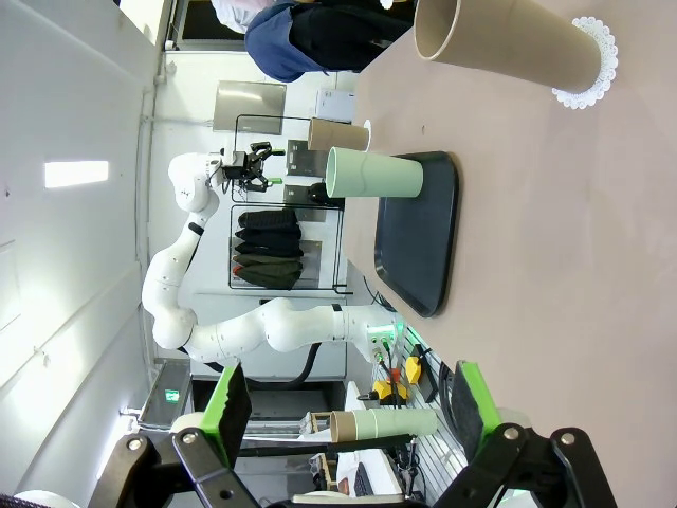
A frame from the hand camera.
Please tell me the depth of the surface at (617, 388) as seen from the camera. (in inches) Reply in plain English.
It's roughly 9.6 in from the lens.
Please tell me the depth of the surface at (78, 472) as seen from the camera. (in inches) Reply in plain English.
It's roughly 81.6 in from the lens.
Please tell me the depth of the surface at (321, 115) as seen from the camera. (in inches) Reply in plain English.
It's roughly 156.0 in from the lens.
